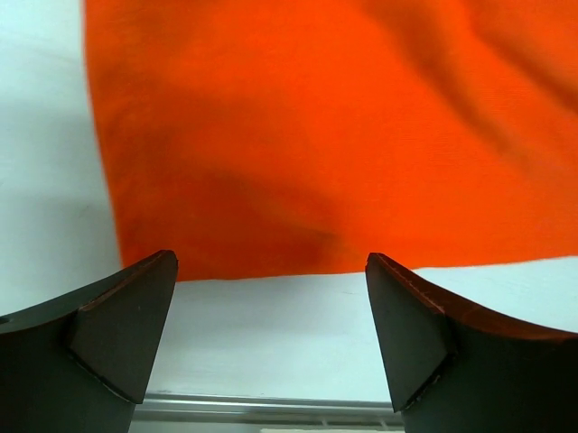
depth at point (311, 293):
20 centimetres.
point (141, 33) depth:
13 centimetres.
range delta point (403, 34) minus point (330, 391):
-10 centimetres.
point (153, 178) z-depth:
15 centimetres.
